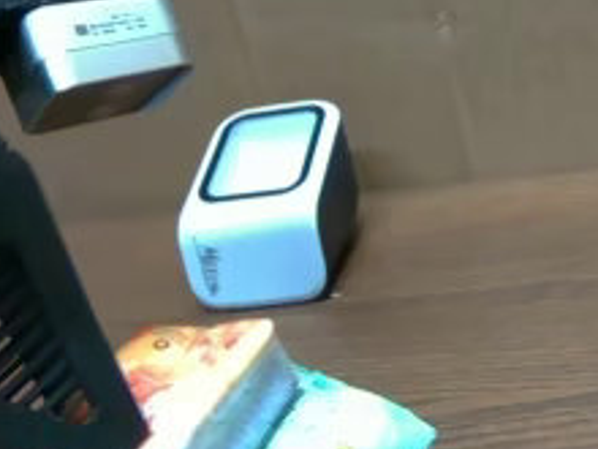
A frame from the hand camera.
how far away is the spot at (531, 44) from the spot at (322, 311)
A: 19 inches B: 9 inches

B

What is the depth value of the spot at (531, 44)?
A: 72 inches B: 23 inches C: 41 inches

B

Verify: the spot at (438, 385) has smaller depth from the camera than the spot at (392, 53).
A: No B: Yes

B

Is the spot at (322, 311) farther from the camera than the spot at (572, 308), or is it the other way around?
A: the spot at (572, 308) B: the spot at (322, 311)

B

